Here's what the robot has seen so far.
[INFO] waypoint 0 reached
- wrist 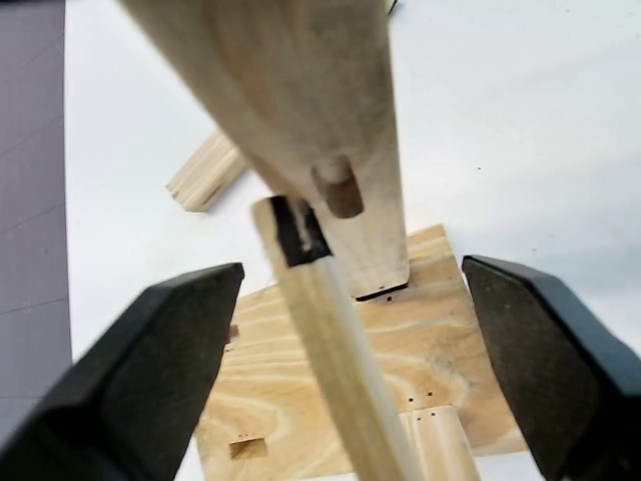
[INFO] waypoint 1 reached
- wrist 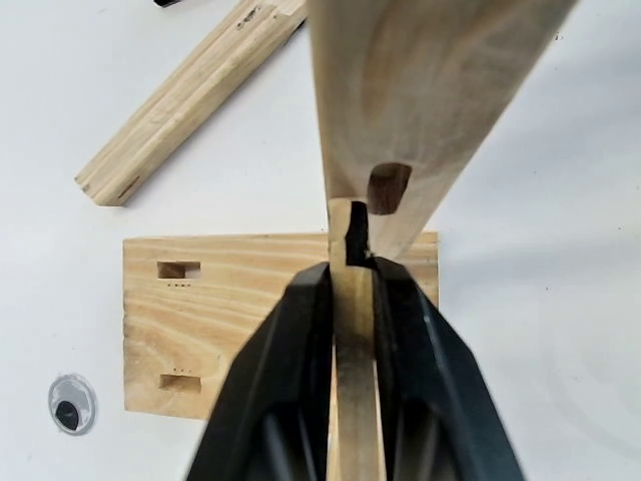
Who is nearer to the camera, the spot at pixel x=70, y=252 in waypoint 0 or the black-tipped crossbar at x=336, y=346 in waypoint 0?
The black-tipped crossbar at x=336, y=346 in waypoint 0.
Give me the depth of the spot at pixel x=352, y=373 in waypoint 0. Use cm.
6.4 centimetres.
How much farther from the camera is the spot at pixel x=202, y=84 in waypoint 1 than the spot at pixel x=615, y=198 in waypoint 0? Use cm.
6.0 centimetres.
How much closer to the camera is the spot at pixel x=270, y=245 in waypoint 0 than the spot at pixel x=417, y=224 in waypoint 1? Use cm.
3.3 centimetres.
